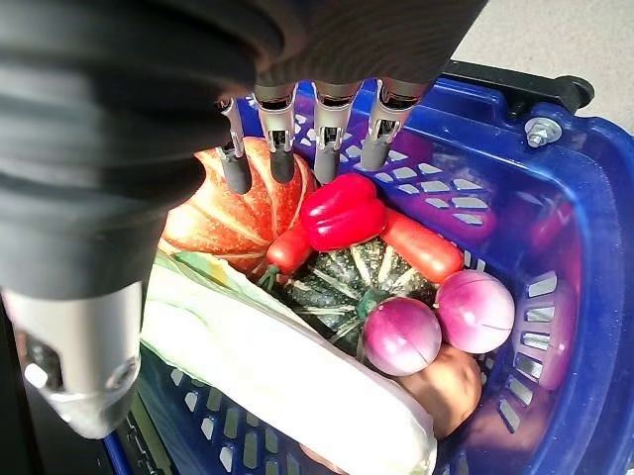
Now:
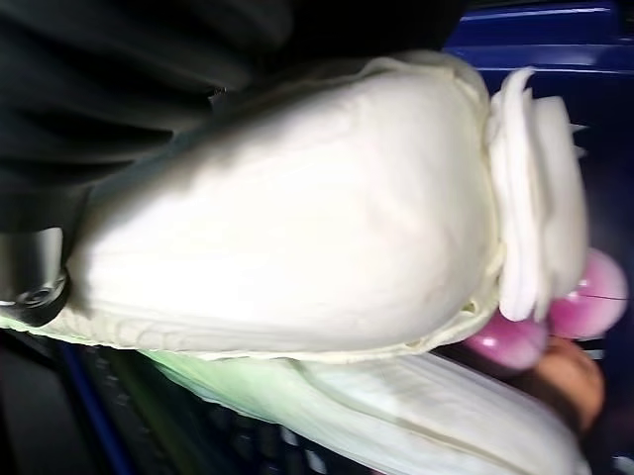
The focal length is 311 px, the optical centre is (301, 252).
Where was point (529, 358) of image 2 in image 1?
[417, 365]
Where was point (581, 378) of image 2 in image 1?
[457, 385]
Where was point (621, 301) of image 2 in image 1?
[504, 330]
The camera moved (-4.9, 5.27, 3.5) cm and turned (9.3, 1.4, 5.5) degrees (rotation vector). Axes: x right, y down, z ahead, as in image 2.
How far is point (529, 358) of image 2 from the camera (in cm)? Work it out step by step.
Same point in image 1: (417, 365)
Lens distortion: small
Corrected for the turn = (417, 365) rotated by (-9.3, -1.4, -5.5) degrees = (430, 412)
Shift in x = 430 - 529 = -99 px
Pixels from centre = 430 - 301 = 129 px
Depth = (focal length × move right - pixels from centre × move ahead) / shift = (311 × (-4.9) - 129 × 3.5) / (-99) = (-1523.9 - 451.5) / (-99) = -1975.4 / (-99) = 20.0 cm
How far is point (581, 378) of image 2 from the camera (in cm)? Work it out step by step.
Same point in image 1: (457, 385)
Lens distortion: small
Corrected for the turn = (457, 385) rotated by (-9.3, -1.4, -5.5) degrees = (476, 430)
Shift in x = 476 - 581 = -105 px
Pixels from centre = 476 - 301 = 175 px
Depth = (focal length × move right - pixels from centre × move ahead) / shift = (311 × (-4.9) - 175 × 3.5) / (-105) = (-1523.9 - 612.5) / (-105) = -2136.4 / (-105) = 20.3 cm
